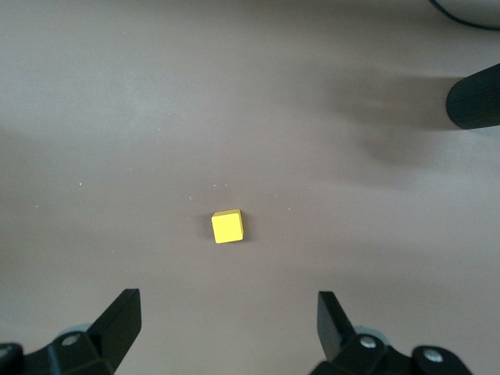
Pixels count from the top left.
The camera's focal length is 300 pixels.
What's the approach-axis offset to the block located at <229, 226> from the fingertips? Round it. I'd say 15 in.
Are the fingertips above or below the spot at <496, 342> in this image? In the image, the fingertips are above the spot at <496, 342>.
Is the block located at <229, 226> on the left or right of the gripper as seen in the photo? Confirmed: left.
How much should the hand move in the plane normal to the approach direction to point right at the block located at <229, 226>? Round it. Shift 1 in to the left and 2 in down.
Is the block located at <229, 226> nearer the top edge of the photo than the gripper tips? Yes.
